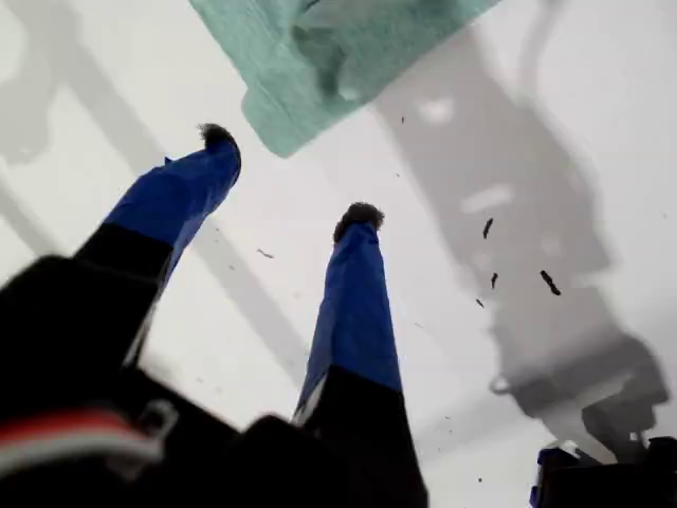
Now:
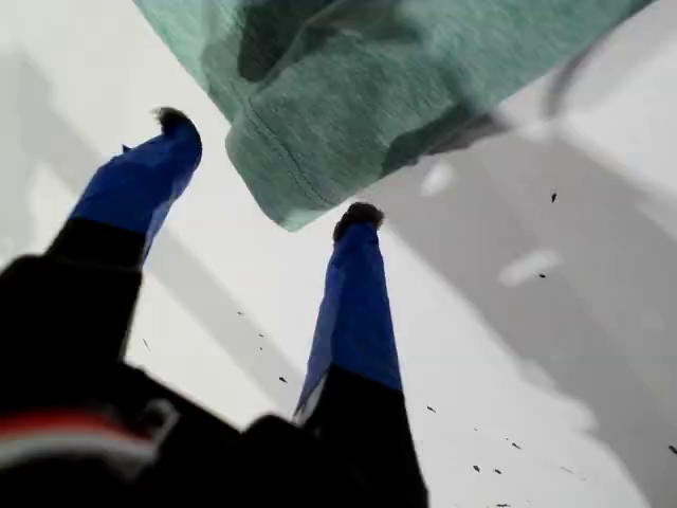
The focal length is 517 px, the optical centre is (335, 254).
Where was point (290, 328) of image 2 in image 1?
[251, 207]
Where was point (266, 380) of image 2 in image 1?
[228, 257]
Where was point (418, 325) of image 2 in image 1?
[343, 199]
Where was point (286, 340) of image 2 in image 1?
[247, 218]
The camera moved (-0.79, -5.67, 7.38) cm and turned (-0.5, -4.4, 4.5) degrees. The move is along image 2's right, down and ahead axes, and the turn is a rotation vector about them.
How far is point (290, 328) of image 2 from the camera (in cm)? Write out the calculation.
In image 1: (251, 207)
Lens distortion: small
With the camera's turn undone = (251, 207) rotated by (0.5, 4.4, -4.5) degrees = (288, 208)
Shift in y = 208 - 328 = -120 px
Pixels from centre = 208 - 254 = -46 px
Depth = (focal length * move down - pixels from centre * move ahead) / shift = (517 * (-5.67) - (-46) * 7.38) / (-120) = (-2931.39 - (-339.48)) / (-120) = -2591.91 / (-120) = 21.6 cm
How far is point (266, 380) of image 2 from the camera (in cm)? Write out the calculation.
In image 1: (228, 257)
Lens distortion: small
With the camera's turn undone = (228, 257) rotated by (0.5, 4.4, -4.5) degrees = (269, 259)
Shift in y = 259 - 380 = -121 px
Pixels from centre = 259 - 254 = 5 px
Depth = (focal length * move down - pixels from centre * move ahead) / shift = (517 * (-5.67) - 5 * 7.38) / (-121) = (-2931.39 - 36.9) / (-121) = -2968.29 / (-121) = 24.5 cm
